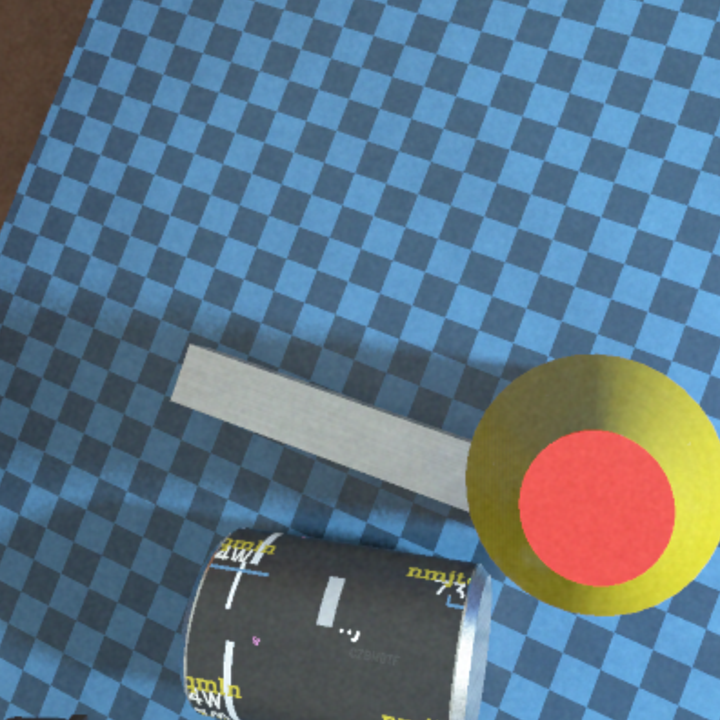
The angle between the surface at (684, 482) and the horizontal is 62 degrees.
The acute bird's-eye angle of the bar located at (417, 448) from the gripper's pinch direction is 18 degrees.
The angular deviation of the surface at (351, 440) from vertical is 90 degrees.
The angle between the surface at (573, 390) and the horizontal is 62 degrees.
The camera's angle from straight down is 16 degrees.
